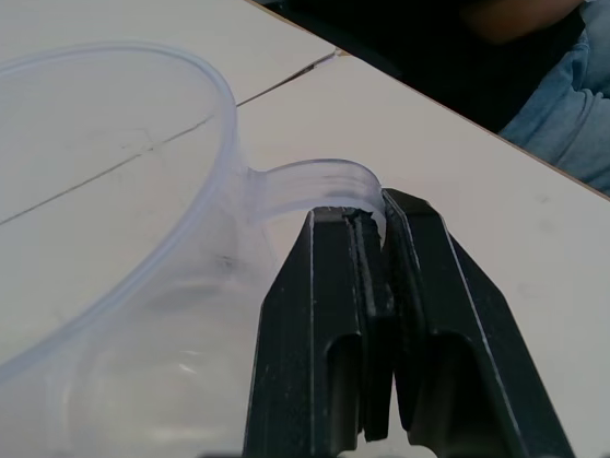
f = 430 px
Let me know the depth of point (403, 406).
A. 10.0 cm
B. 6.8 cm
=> B.
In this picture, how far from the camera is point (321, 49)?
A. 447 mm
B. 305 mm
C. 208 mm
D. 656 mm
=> B.
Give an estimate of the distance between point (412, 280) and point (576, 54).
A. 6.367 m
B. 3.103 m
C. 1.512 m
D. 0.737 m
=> D.
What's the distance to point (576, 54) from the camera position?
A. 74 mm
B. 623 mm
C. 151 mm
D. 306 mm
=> B.
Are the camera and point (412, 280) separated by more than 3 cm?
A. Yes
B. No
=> A.
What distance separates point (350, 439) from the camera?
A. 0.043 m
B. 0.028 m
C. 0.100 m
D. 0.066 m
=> D.
